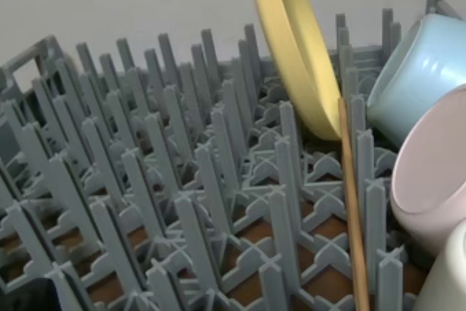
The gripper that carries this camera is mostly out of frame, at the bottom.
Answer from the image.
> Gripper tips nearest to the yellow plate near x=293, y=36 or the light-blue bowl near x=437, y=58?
The yellow plate
